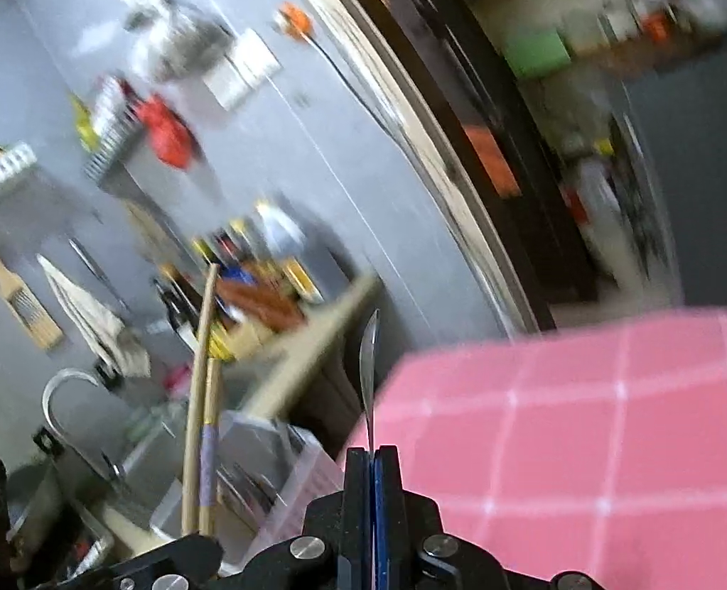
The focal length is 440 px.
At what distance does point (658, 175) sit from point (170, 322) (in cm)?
121.3

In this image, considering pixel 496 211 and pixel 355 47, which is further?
pixel 496 211

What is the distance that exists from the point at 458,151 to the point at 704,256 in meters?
0.701

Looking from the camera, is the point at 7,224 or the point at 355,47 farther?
the point at 7,224

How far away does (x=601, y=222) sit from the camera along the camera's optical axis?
1.422 metres

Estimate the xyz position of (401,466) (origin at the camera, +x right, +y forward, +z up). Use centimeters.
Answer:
(3.8, 40.1, -16.5)

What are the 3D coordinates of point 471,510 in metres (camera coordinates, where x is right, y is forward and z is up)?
(0.088, 0.314, -0.172)

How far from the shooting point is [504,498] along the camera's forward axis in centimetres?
30.2

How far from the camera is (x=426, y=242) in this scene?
2.676 ft

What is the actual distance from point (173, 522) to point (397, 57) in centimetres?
74.4

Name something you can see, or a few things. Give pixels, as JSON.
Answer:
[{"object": "knife", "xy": [368, 361]}]

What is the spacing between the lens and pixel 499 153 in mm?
1425

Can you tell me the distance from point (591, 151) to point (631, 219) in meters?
0.412

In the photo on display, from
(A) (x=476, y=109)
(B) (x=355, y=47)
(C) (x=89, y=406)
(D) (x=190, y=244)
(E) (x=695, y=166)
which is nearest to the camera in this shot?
(B) (x=355, y=47)

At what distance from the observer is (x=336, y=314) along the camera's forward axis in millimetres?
838

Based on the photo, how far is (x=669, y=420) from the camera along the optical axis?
0.827ft

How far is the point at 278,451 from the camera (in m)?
0.313

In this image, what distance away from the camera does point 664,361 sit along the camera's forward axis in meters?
0.297
